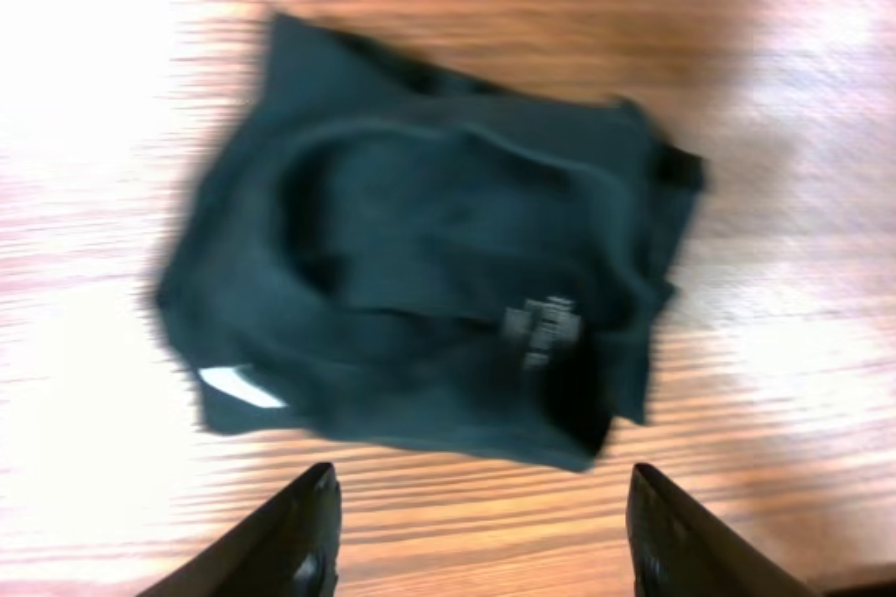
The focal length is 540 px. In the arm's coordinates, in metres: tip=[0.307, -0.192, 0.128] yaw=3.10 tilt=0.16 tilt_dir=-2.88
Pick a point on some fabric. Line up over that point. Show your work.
Fabric: pixel (415, 291)
Going straight down, the gripper lands at: (447, 306)
Error right in the image ≈ -0.009 m
Error up in the image ≈ 0.006 m
Image right, in the arm's axes = (cos(yaw), sin(yaw)) = (cos(3.10), sin(3.10)) = (-0.999, 0.042)
Image up, in the arm's axes = (-sin(yaw), cos(yaw)) = (-0.042, -0.999)
Move = error right × image right + error up × image up = -0.009 × (-0.999, 0.042) + 0.006 × (-0.042, -0.999) = (0.009, -0.006) m
Target = tip + move = (0.307, -0.192) + (0.009, -0.006) = (0.316, -0.198) m
Distance to move = √(0.009² + (-0.006)²) = 0.011 m
Lined up before the move (within 0.02 m)? 0.011 < 0.02, so yes
